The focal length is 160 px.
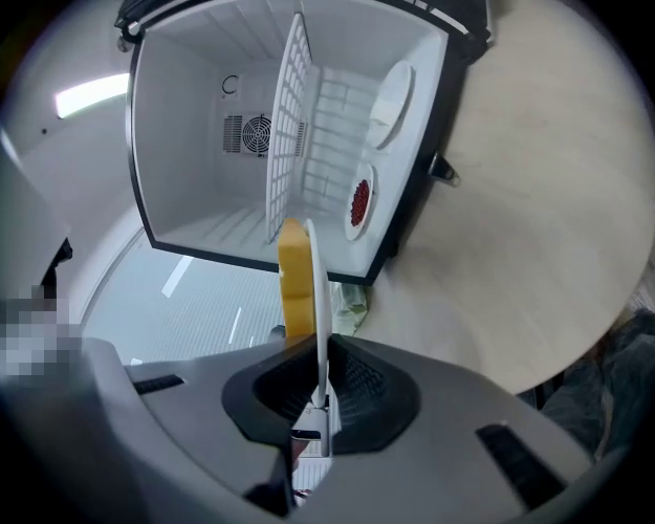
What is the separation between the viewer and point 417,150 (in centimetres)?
15.2

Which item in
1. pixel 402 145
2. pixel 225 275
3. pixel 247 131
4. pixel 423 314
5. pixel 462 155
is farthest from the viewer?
pixel 225 275

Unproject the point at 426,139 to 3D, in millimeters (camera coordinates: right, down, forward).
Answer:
(118, -146, 142)

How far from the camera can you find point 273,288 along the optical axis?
884 mm

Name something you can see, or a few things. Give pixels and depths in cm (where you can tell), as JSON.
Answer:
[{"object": "red-food plate", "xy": [361, 202], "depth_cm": 29.0}, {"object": "bread plate", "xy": [321, 305]}]

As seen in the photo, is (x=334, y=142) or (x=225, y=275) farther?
(x=225, y=275)

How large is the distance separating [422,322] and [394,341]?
83 millimetres

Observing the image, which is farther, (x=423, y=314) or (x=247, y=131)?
(x=247, y=131)

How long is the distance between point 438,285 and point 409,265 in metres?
0.069

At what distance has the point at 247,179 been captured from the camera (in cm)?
35.2

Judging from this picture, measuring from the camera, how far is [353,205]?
0.331m

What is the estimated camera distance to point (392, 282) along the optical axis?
0.943 ft

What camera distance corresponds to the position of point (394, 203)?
0.666ft

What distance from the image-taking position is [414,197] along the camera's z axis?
18.8cm

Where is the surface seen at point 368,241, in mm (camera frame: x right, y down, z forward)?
(72, -36, 274)

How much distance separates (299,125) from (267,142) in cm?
8.0

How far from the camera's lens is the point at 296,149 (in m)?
0.318
